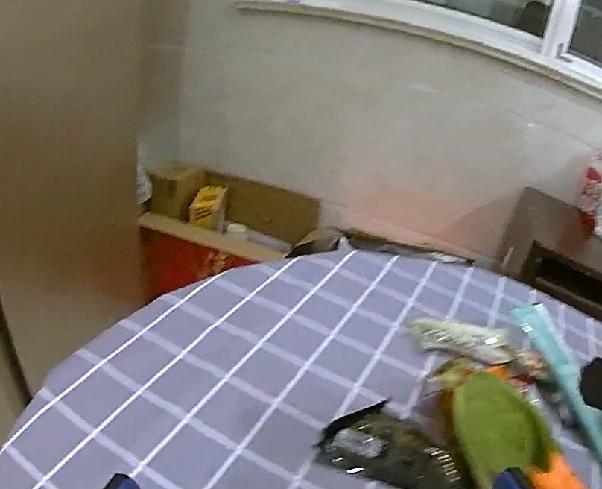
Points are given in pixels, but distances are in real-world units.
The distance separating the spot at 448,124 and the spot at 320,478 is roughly 1052 mm.
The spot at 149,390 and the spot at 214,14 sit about 1246 mm from each other.
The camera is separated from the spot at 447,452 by 203 mm.
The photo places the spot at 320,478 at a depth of 202 mm.
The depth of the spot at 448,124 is 1095 mm.
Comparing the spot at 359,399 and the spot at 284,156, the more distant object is the spot at 284,156.
